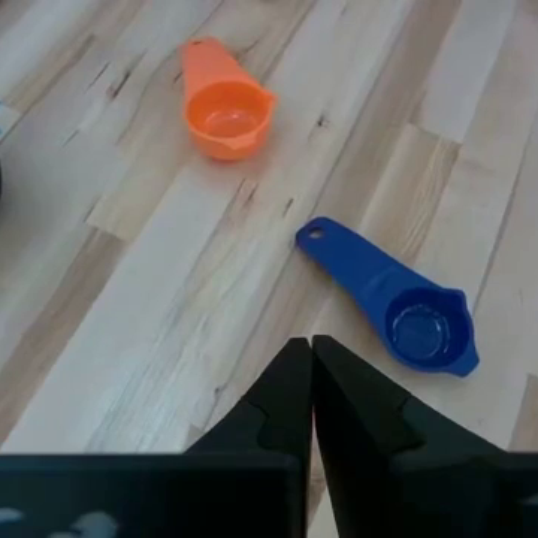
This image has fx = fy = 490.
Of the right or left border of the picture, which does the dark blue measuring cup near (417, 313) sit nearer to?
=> right
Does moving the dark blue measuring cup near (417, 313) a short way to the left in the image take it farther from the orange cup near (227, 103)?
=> no
